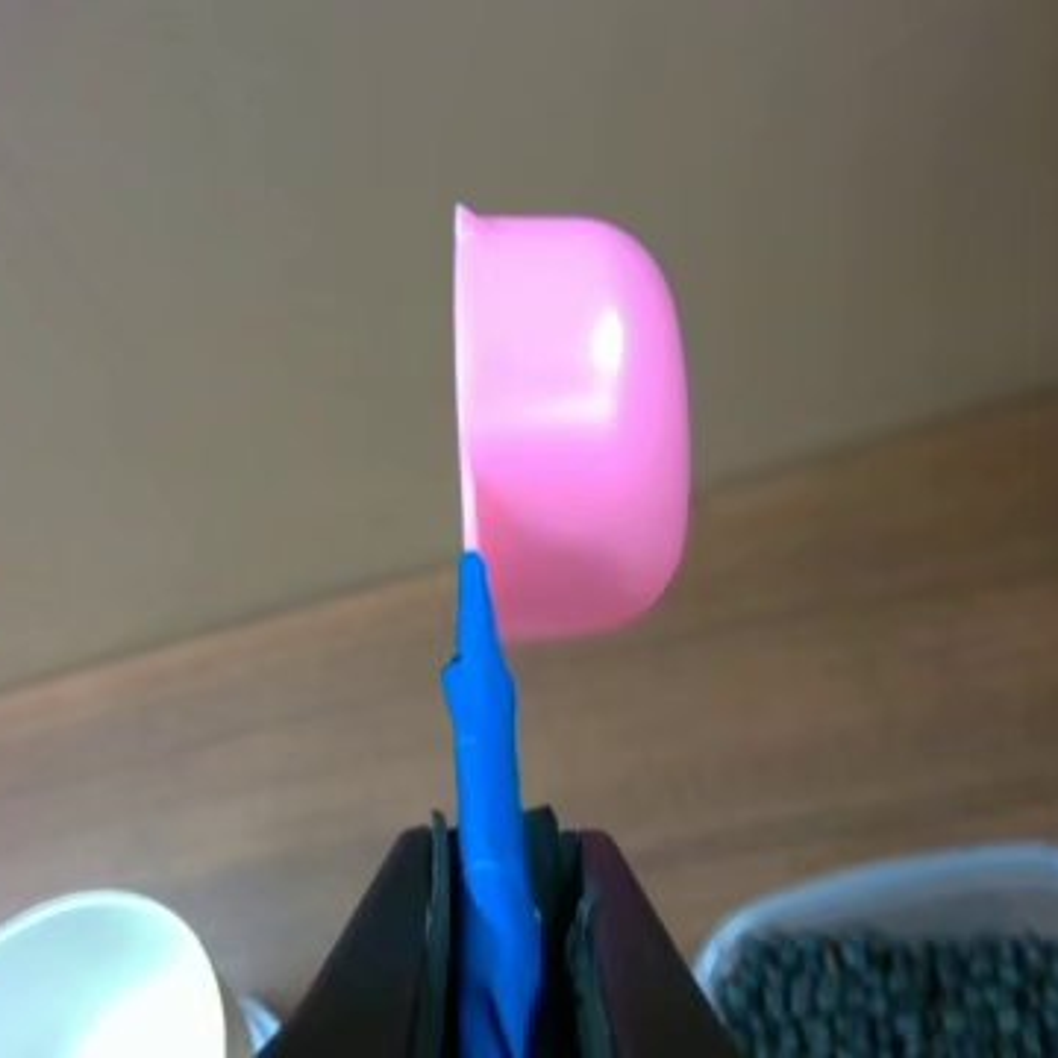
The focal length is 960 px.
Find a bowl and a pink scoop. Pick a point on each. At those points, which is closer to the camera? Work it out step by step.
Bowl: pixel (997, 886), depth: about 34.1 cm
Pink scoop: pixel (571, 368), depth: about 12.4 cm
Comparison: 12.4 < 34.1
Closer: pink scoop
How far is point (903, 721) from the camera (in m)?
0.461
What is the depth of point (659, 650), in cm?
53.4
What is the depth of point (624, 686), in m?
0.525
